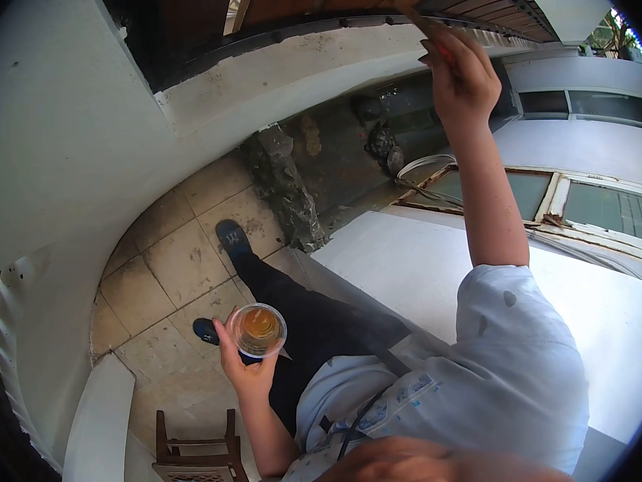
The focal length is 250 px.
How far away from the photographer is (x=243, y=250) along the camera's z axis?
3.340ft

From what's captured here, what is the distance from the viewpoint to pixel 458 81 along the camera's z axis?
0.18 meters

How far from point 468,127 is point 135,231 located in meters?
1.22

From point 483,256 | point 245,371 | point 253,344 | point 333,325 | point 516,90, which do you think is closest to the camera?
point 483,256

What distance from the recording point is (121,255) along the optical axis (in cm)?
86.6

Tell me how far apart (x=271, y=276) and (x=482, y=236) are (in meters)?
0.74

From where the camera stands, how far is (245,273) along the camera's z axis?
3.122 ft

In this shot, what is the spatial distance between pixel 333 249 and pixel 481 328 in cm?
74.2

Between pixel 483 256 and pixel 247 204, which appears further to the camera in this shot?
pixel 247 204

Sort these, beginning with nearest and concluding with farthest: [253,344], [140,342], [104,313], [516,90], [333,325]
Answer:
[253,344] → [333,325] → [104,313] → [140,342] → [516,90]

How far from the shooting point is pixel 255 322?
1.382 ft

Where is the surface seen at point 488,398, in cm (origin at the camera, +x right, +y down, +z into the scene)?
(14.5, 13.5, 14.1)

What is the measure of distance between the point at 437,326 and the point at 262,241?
89.0cm

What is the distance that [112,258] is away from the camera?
839 millimetres

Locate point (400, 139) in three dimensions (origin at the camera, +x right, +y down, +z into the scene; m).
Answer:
(0.581, -0.728, 1.622)

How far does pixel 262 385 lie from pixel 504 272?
0.39 metres

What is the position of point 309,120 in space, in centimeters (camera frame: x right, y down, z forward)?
(-6.1, -67.2, 125.7)

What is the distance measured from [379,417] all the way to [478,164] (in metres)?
0.32

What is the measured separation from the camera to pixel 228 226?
1076 mm

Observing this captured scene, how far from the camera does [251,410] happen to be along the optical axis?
331mm

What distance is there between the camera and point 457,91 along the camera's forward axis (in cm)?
18.8

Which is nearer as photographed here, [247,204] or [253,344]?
[253,344]
